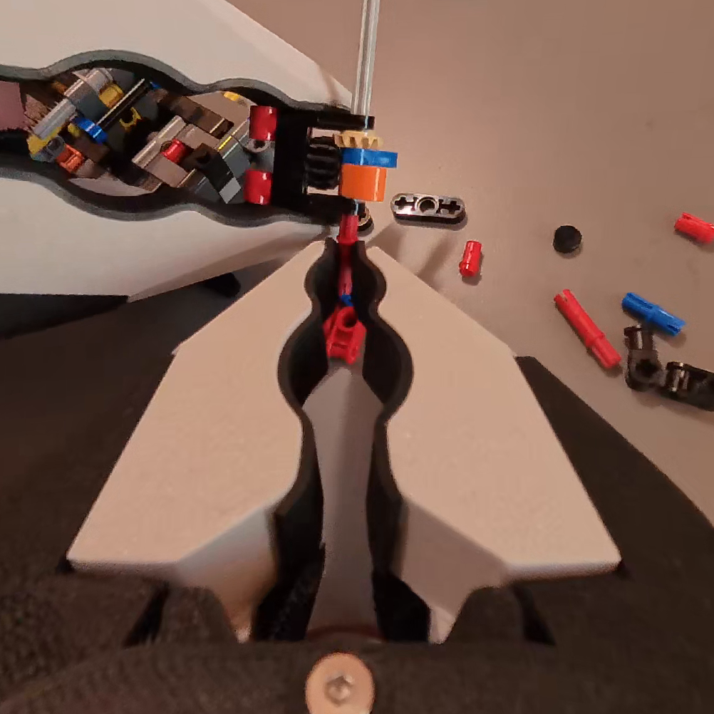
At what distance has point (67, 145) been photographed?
193mm

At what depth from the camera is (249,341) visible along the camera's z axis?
0.096 m

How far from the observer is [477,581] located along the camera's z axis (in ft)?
0.227

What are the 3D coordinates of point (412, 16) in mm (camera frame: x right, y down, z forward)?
(21, -129, 203)

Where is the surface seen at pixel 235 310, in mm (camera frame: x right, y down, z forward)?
(-22, -9, 103)

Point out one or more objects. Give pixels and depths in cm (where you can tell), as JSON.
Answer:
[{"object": "blue pin", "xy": [653, 313], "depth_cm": 15.1}, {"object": "long pale axle", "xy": [370, 33], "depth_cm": 13.2}, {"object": "red pin", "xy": [348, 231]}, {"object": "red connector", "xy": [345, 334]}, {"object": "orange cylinder", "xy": [362, 181], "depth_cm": 13.2}]

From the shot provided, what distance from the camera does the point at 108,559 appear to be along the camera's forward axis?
0.217 ft

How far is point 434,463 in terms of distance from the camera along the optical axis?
77 mm

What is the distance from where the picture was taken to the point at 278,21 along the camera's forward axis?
216mm

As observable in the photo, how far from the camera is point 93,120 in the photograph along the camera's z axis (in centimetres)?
18.8

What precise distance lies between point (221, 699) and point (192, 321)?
0.480 ft

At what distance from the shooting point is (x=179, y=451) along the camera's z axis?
7.8 centimetres

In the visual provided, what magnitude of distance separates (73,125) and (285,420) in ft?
0.531
